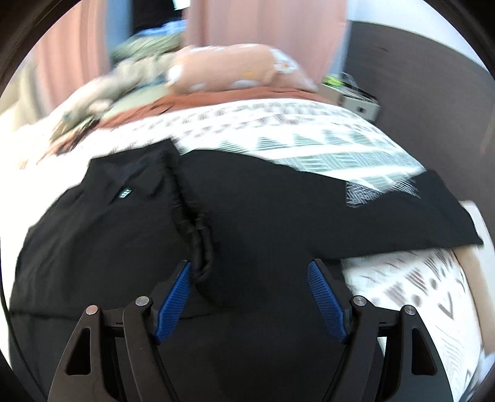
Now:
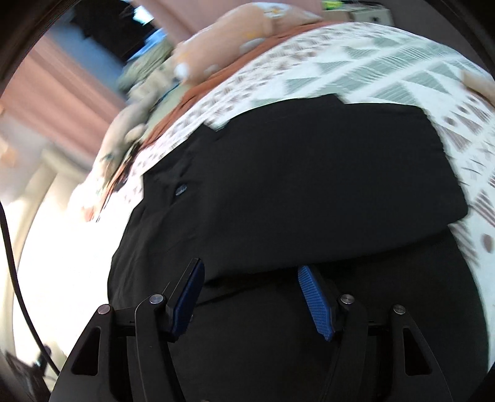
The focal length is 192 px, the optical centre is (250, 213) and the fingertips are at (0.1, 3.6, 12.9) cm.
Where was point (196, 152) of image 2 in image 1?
[151, 163]
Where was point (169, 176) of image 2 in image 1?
[118, 173]
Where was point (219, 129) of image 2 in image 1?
[183, 153]
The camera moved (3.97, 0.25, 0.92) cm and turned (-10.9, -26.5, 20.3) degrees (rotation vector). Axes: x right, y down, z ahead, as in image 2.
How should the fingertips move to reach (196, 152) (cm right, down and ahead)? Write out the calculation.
Same point in image 1: (151, 163)
Lens distortion: too large to triangulate
Depth ≈ 30.7 cm
Right of the camera ≈ -9.3 cm
Down from the camera ≈ -10.5 cm
From the fingertips = (right, down, depth) − fingertips = (-9.3, -10.5, 30.7) − (0.1, 3.6, 12.9) = (-9.4, -14.1, 17.8) cm
If I closed now, would that point be between the fingertips? no
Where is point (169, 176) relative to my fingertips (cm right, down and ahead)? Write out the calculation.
Same point in image 1: (118, 173)
Lens distortion: too large to triangulate
Depth ≈ 32.6 cm
Right of the camera ≈ -14.9 cm
Down from the camera ≈ -6.8 cm
From the fingertips = (right, down, depth) − fingertips = (-14.9, -6.8, 32.6) − (0.1, 3.6, 12.9) = (-15.0, -10.4, 19.7) cm
If I closed now, would that point be between the fingertips? no
